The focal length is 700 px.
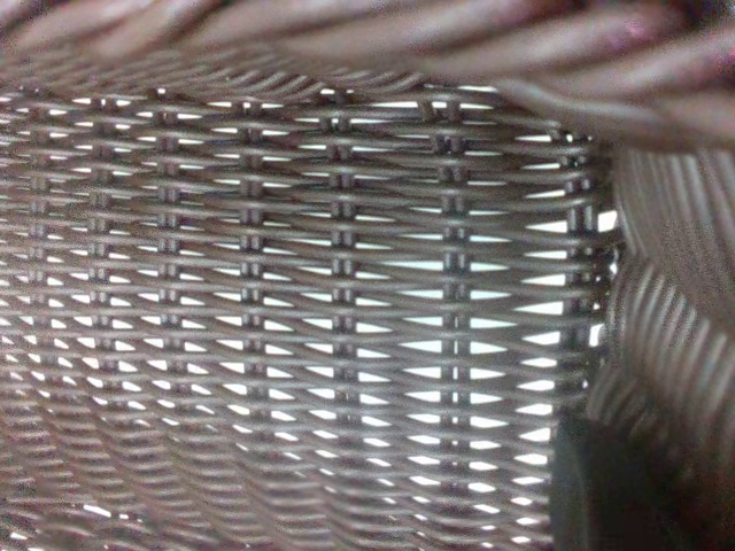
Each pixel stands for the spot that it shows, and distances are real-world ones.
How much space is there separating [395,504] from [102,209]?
11.0 centimetres

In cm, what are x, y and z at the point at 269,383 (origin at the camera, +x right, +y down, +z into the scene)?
(-2.4, 2.7, 18.2)

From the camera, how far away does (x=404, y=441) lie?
173mm

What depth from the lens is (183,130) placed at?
18.1 cm

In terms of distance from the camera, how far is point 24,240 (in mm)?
200

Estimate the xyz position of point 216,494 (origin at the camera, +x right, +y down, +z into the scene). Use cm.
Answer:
(-4.0, 5.8, 19.3)

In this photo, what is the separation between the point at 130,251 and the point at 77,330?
0.096 ft

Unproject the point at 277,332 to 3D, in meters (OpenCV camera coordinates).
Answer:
(-0.022, 0.013, 0.180)

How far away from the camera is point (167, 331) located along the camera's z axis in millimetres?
190

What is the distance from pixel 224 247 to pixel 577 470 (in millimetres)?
107

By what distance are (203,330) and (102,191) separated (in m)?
0.047

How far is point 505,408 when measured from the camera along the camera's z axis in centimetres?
16.5

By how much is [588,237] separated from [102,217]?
126 millimetres

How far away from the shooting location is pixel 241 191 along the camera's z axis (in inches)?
6.94

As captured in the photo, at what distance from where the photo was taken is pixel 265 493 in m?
0.186

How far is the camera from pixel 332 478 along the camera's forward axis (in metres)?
0.178

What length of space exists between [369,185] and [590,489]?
91 mm

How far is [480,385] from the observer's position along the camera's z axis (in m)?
0.165
